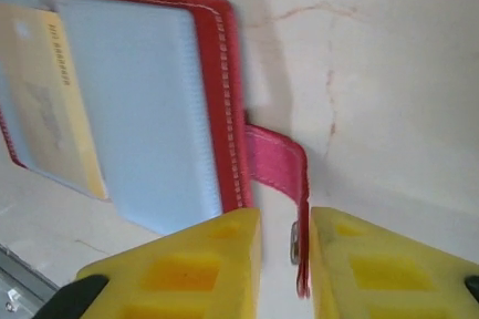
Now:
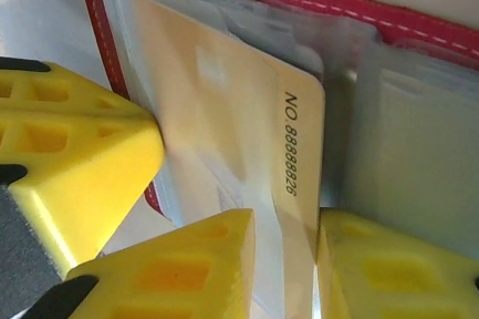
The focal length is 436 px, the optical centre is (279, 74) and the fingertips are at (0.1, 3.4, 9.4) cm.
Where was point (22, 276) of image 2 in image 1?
out of view
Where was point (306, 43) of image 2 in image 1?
[44, 3]
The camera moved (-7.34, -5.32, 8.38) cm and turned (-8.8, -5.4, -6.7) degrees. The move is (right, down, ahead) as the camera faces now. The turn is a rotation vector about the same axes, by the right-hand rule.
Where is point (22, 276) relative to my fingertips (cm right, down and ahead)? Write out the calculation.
In image 1: out of view, so can't triangulate
Depth by eye ≈ 10.0 cm
Right of the camera = (x - centre x) · depth / focal length = (22 - 279) · 10.0 / 436 = -5.9 cm
Down from the camera = (y - centre y) · depth / focal length = (276 - 74) · 10.0 / 436 = 4.6 cm
From the fingertips = (right, down, depth) - fingertips = (-5.9, 4.6, 10.0) - (0.1, 3.4, 9.4) = (-6.0, 1.2, 0.6) cm
Between the fingers? no
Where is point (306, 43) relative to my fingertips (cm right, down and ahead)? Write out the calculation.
In image 1: (44, 3)
Lens distortion: small
Corrected for the turn = (44, 3) rotated by (8.8, 5.4, 6.7) degrees = (100, -88)
Parallax in x = 100 - 306 = -206 px
Pixels from centre = 100 - 279 = -179 px
Depth = (focal length · move right - pixels from centre · move ahead) / parallax = (436 · (-7.34) - (-179) · 8.38) / (-206) = (-3200.24 - (-1500.02)) / (-206) = -1700.22 / (-206) = 8.3 cm
Right of the camera = (x - centre x) · depth / focal length = (306 - 279) · 8.3 / 436 = 0.5 cm
Down from the camera = (y - centre y) · depth / focal length = (43 - 74) · 8.3 / 436 = -0.6 cm
From the fingertips = (right, down, depth) - fingertips = (0.5, -0.6, 8.3) - (0.1, 3.4, 9.4) = (0.4, -4.0, -1.1) cm
Between the fingers? no
